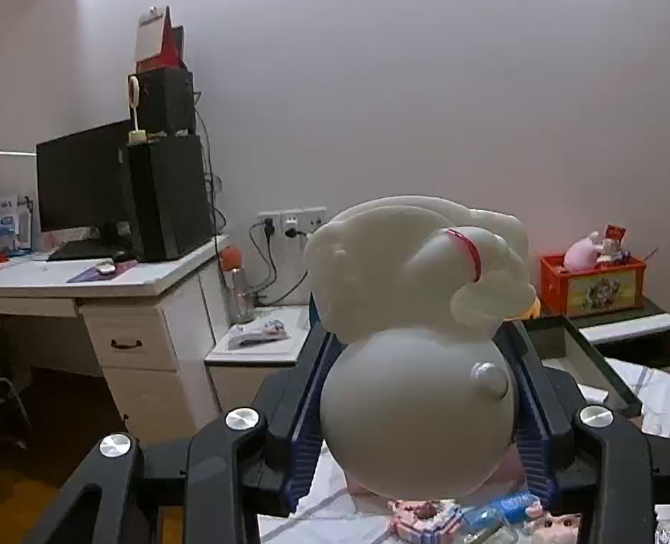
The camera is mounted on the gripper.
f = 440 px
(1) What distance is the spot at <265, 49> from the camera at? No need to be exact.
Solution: 136 cm.
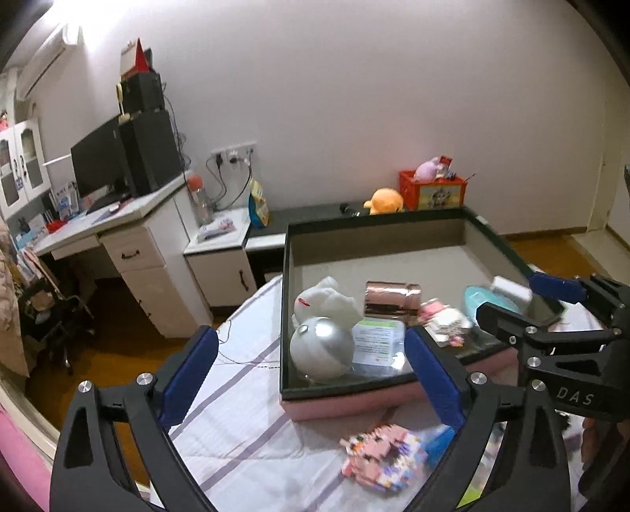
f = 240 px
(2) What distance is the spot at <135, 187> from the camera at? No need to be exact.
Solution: 84 cm.
